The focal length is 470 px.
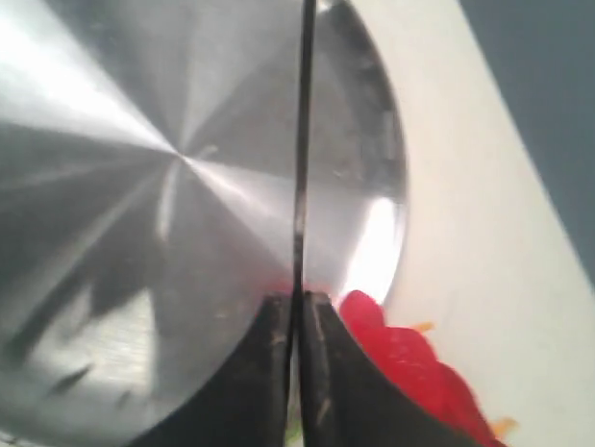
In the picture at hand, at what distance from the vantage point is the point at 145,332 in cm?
21.3

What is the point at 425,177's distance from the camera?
0.30 metres

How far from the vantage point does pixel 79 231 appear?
20.2 cm

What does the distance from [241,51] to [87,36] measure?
0.231 feet

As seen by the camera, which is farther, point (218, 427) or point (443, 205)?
point (443, 205)

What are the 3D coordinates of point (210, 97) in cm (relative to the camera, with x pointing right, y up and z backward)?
(-4.2, 6.1, -22.9)

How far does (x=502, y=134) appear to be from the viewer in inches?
13.10

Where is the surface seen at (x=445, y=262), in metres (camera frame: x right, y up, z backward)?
(0.093, -0.025, -0.301)

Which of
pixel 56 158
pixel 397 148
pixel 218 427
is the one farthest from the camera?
pixel 397 148

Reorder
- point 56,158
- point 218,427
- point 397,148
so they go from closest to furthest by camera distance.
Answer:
point 218,427
point 56,158
point 397,148

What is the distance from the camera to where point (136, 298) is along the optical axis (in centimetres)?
21.2

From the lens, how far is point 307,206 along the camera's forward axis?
9.84 inches

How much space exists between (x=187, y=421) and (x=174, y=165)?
169 millimetres

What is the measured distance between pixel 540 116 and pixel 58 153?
0.31 m

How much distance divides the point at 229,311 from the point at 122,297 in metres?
0.05

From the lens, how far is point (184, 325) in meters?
0.22

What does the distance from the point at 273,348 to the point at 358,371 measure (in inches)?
0.64

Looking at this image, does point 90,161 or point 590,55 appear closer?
point 90,161

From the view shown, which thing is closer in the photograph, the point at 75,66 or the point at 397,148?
the point at 75,66

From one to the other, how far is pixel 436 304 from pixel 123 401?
0.18m

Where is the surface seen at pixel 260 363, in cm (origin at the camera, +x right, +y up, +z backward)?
(-0.6, -2.4, -8.4)

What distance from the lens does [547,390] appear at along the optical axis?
0.33 metres

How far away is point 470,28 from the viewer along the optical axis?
32.4 centimetres
